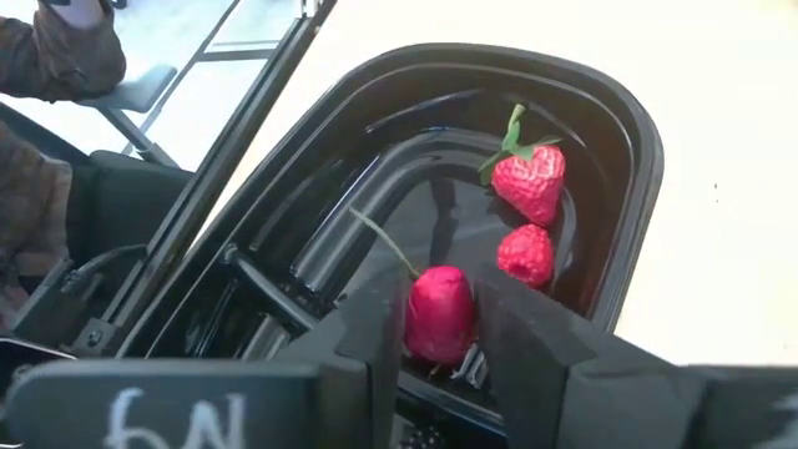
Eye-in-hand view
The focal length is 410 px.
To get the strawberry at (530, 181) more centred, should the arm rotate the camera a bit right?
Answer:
yes
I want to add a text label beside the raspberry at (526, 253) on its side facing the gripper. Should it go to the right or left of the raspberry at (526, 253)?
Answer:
left
